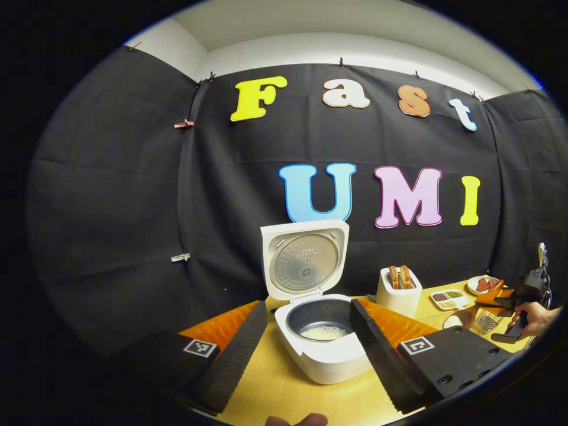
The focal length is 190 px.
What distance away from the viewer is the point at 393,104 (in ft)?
2.282

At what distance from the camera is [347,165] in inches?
29.82

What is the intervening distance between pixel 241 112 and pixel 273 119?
18.1cm

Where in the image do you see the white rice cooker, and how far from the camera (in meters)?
[320, 349], 0.258 meters

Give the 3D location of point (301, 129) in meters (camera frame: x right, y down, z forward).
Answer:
(0.071, -0.427, 0.779)

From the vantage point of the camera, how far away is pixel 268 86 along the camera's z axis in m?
0.789

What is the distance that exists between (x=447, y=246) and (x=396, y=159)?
565mm

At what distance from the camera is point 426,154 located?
68.2cm

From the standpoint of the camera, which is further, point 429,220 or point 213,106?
point 213,106

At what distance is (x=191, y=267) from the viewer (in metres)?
0.841

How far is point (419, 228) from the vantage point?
0.705 m

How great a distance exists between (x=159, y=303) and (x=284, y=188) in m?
0.822

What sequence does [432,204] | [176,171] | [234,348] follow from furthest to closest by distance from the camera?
[176,171] > [432,204] > [234,348]

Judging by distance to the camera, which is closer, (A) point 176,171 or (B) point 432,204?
(B) point 432,204

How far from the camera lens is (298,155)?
0.786 meters

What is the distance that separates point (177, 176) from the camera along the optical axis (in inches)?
32.02

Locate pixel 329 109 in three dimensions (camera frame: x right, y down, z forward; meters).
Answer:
(0.204, -0.563, 0.756)

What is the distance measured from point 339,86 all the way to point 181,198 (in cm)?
102.2
